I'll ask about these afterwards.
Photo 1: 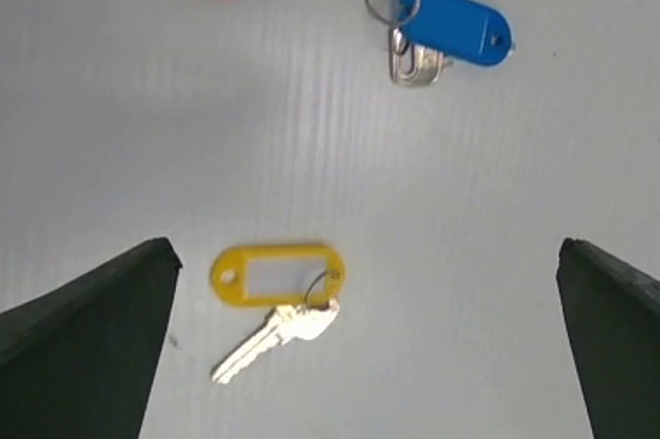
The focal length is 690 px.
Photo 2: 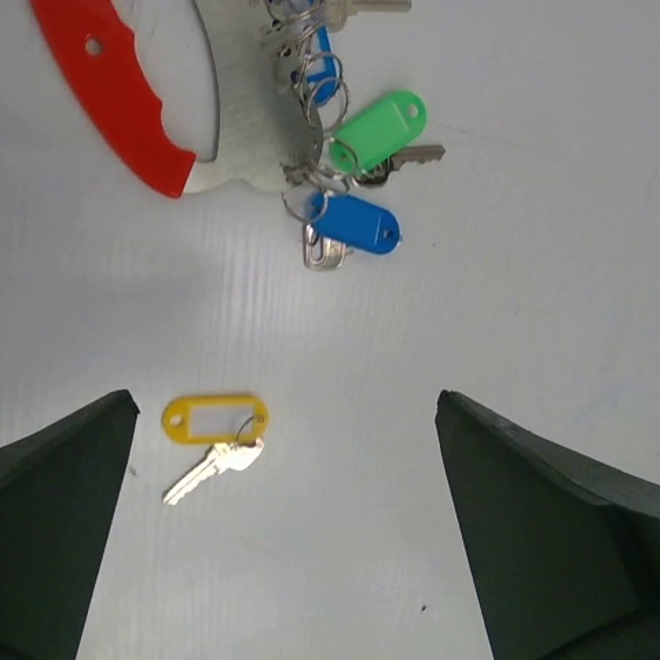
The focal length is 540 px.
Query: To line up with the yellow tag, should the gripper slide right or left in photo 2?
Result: left
